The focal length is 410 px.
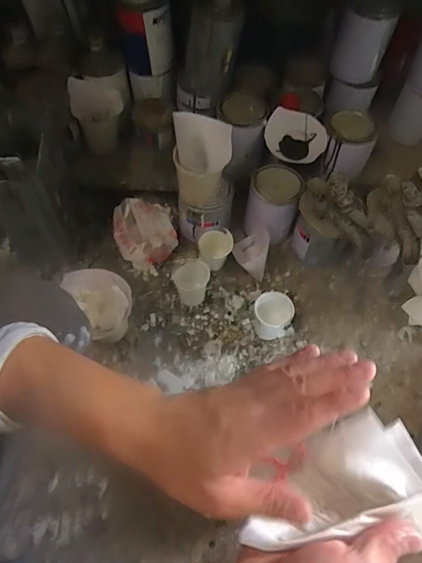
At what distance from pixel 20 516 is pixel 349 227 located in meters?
0.714

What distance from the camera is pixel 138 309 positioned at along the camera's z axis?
2.624 ft

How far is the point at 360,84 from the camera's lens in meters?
0.867

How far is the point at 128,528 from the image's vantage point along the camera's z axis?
613 millimetres

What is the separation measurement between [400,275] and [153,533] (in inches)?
23.16

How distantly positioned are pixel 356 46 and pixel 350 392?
79.0 centimetres

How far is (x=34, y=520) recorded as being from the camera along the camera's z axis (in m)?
0.621

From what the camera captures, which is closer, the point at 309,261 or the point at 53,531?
the point at 53,531

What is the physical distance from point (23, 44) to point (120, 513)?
3.110 ft

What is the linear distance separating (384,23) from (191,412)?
0.827 meters

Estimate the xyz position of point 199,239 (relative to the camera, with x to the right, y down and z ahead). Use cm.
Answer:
(-2.3, -8.4, 81.3)

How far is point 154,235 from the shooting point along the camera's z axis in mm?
839

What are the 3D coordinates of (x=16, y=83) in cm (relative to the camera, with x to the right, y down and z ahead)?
(-36.8, -37.3, 76.9)

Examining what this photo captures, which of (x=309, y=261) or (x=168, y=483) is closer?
(x=168, y=483)

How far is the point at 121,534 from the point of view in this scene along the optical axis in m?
0.610

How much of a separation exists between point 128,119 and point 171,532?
30.19 inches

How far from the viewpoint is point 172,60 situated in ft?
2.813

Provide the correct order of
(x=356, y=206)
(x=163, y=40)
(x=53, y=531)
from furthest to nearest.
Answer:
(x=163, y=40) > (x=356, y=206) > (x=53, y=531)

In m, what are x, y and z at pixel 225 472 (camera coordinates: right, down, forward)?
(0.009, 0.119, 0.253)

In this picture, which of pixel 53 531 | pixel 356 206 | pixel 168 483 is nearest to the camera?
pixel 168 483

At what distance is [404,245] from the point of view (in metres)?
0.713

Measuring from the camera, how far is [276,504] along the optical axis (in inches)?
9.87
